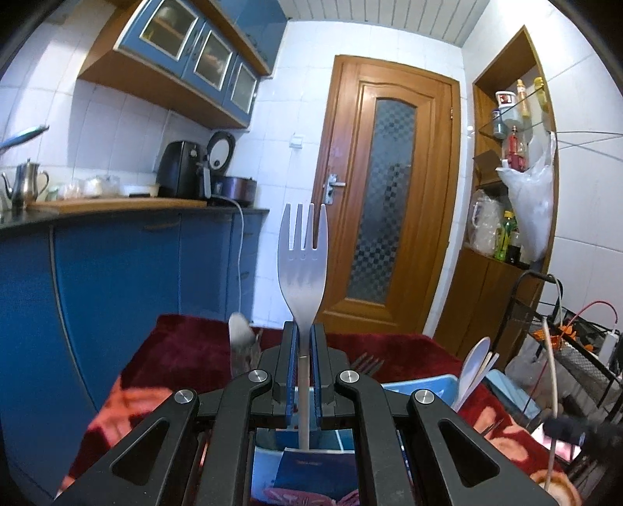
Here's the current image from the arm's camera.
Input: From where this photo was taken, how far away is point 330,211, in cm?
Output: ~136.9 cm
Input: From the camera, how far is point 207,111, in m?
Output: ~1.044 m
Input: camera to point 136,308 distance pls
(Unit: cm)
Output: ~57.0 cm
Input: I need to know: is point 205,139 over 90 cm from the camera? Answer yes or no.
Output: yes
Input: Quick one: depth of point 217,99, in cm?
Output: ~93.5 cm
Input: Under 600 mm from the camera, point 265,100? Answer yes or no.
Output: no
